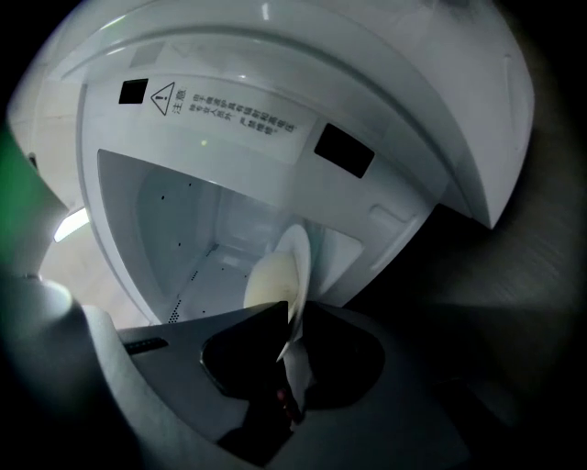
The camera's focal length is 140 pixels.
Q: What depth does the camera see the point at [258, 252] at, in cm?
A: roughly 41.4 centimeters
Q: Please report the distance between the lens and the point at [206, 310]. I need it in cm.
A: roughly 23.4 centimeters
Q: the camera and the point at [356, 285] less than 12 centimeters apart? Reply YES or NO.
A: YES
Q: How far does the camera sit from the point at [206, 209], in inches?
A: roughly 10.7 inches
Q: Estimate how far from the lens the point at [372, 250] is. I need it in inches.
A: roughly 2.7 inches
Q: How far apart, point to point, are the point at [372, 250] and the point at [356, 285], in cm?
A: roughly 3.3 centimeters
